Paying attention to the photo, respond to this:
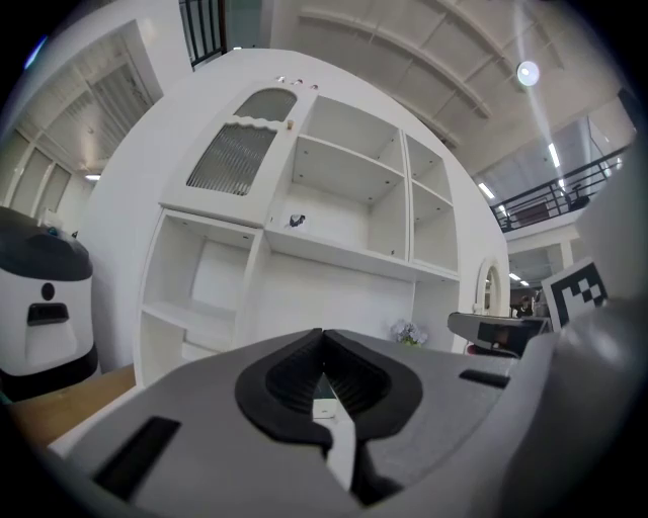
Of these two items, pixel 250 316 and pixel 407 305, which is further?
pixel 407 305

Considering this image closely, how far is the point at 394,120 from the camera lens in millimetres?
973

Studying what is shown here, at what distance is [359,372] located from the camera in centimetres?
6.8

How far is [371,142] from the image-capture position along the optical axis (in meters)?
0.66

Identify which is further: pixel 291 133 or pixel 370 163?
pixel 370 163

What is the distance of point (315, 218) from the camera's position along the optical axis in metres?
0.64

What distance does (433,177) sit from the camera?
677mm

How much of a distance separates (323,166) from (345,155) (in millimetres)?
100

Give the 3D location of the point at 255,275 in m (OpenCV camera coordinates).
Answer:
(-0.168, 0.048, 0.355)

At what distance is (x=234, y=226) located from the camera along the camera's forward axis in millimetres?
320

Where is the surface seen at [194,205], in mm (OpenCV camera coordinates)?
(-305, -119, 288)

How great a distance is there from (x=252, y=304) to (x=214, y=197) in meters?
0.28

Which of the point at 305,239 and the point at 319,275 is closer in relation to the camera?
the point at 305,239

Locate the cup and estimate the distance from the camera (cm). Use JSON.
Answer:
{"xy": [298, 220], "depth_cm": 47.0}

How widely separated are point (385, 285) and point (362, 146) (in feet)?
2.39

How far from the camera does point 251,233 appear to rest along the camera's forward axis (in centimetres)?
32.7

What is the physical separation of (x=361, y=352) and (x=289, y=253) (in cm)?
50.8

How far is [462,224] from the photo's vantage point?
37.05 inches
